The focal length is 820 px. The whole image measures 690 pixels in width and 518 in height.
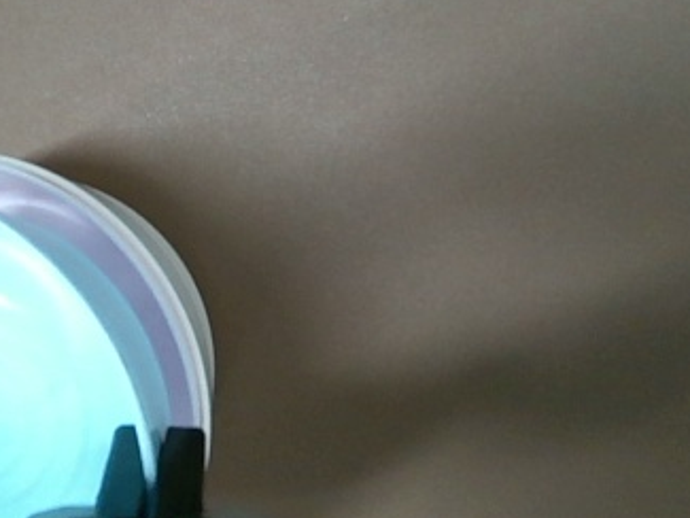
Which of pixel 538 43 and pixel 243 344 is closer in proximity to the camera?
pixel 538 43

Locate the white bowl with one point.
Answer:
[196,340]

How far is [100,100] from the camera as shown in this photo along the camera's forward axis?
0.724 feet

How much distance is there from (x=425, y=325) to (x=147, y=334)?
0.264 ft

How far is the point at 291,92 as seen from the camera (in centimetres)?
21.5

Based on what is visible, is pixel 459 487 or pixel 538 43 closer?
pixel 538 43

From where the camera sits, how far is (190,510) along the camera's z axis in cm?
13.0

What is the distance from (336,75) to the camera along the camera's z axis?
0.698 ft

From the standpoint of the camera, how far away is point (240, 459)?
0.761ft

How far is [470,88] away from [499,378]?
0.074 m

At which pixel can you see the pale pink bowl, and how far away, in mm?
(151, 302), 178 mm

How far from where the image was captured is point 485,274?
0.711ft

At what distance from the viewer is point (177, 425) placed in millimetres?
167

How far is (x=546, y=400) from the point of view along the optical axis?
0.720ft

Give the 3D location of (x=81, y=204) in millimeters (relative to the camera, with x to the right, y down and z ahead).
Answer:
(-60, -12, 181)

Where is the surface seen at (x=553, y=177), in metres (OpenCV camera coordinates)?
(0.050, -0.021, 0.211)

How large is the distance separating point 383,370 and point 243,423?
0.137ft

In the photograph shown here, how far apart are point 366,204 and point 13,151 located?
0.101m
